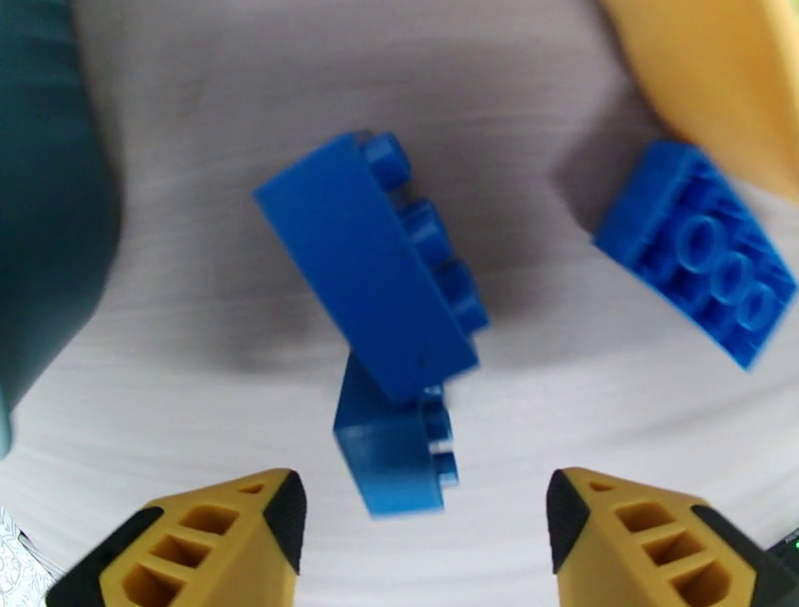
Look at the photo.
Question: If you covered the right half of this photo with your hand, would most of the yellow bin at pixel 719,71 still be visible?
Answer: no

Question: Hit the yellow bin at pixel 719,71 sideways toward the farthest side edge of the frame. Which way is that, left or right?
Answer: left

